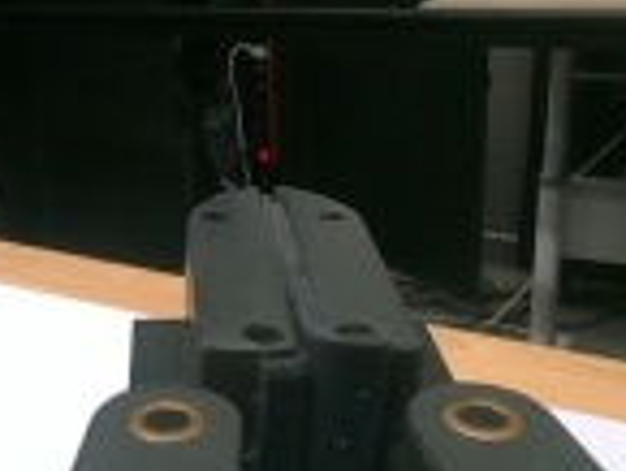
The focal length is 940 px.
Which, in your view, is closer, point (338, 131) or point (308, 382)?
point (308, 382)

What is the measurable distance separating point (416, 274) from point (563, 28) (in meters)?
1.099

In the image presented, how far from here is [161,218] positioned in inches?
71.34

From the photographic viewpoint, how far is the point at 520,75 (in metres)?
2.024

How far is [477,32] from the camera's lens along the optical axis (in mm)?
1140

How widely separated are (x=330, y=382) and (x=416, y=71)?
200.5cm

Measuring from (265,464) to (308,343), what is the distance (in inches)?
0.43

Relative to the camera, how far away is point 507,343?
0.540 metres

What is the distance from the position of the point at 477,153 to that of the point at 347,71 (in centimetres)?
37.4

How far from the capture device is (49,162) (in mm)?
1781

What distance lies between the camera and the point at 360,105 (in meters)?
2.164

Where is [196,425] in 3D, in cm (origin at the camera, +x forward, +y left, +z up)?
(7.2, 0.9, -1.5)

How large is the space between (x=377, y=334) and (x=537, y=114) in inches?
80.27

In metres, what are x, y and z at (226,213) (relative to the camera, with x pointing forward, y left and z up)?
(0.124, 0.012, 0.003)

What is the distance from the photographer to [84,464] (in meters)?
0.066

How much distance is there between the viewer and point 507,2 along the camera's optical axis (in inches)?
52.48

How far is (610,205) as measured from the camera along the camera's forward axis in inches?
70.63

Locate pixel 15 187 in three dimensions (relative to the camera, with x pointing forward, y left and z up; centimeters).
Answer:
(171.5, 56.6, 9.0)
